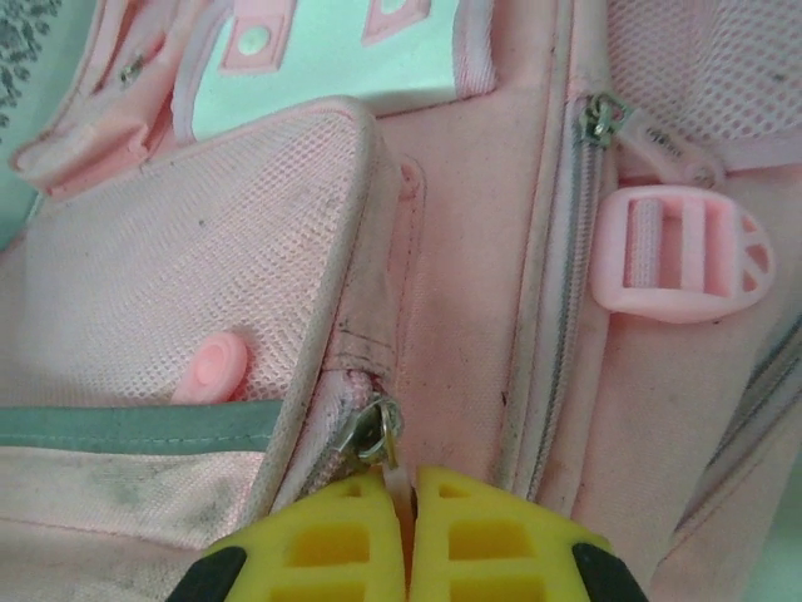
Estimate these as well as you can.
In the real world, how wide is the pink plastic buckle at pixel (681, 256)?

1.7 in

